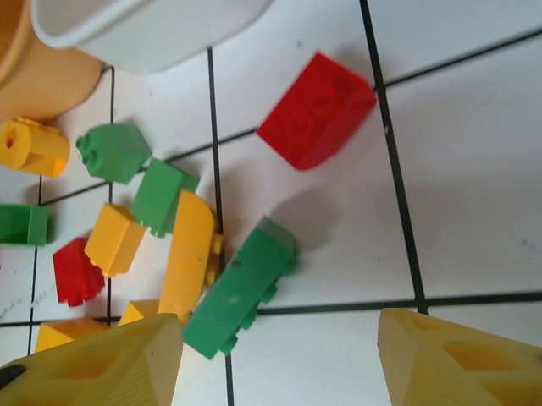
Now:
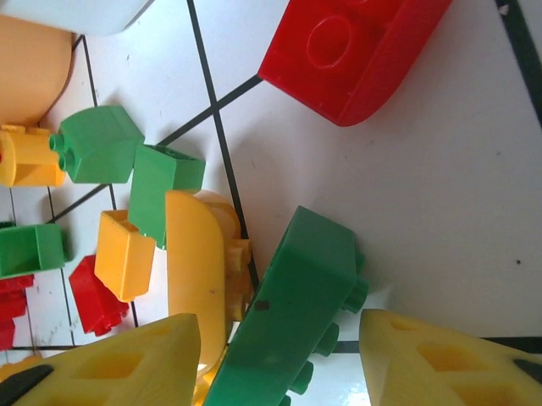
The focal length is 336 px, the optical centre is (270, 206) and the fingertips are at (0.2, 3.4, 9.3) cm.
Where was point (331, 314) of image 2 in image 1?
[274, 274]
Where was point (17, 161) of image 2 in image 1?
[29, 150]
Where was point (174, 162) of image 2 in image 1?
[180, 175]
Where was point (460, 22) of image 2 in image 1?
[367, 129]
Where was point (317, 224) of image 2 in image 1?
[273, 226]
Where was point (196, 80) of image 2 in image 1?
[205, 123]
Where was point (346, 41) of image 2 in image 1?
[307, 126]
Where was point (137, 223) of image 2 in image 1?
[137, 214]
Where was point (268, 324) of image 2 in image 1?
[238, 276]
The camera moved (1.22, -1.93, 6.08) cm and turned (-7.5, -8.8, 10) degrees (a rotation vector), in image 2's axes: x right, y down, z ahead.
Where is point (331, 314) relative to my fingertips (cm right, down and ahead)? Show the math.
Same point in image 1: (274, 274)
Lens distortion: small
Without the rotation = (274, 274) rotated by (7.5, 8.8, -10) degrees = (333, 224)
Shift in y = 224 - 314 = -90 px
Pixels from centre = 224 - 206 = 18 px
Depth = (focal length * move down - pixels from centre * move ahead) / shift = (336 * (-1.93) - 18 * 6.08) / (-90) = (-648.48 - 109.44) / (-90) = -757.92 / (-90) = 8.4 cm
Right of the camera = (x - centre x) * depth / focal length = (331 - 270) * 8.4 / 336 = 1.5 cm
Down from the camera = (y - centre y) * depth / focal length = (314 - 206) * 8.4 / 336 = 2.7 cm
Offset = (right, down, depth) - fingertips = (1.5, 2.7, 8.4) - (0.2, 3.4, 9.3) = (1.3, -0.7, -0.9) cm
Between the fingers? maybe
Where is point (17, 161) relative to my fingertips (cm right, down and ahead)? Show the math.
Same point in image 1: (29, 150)
Lens distortion: small
Without the rotation = (29, 150) rotated by (7.5, 8.8, -10) degrees = (87, 147)
Shift in x = 87 - 17 = 70 px
Pixels from centre = 87 - 270 = -183 px
Depth = (focal length * move right - pixels from centre * move ahead) / shift = (336 * 1.22 - (-183) * 6.08) / 70 = (409.92 - (-1112.64)) / 70 = 1522.56 / 70 = 21.8 cm
Right of the camera ~ -16.7 cm
Down from the camera ~ -2.9 cm
Offset = (right, down, depth) - fingertips = (-16.7, -2.9, 21.8) - (0.2, 3.4, 9.3) = (-16.9, -6.3, 12.5) cm
Between the fingers? no
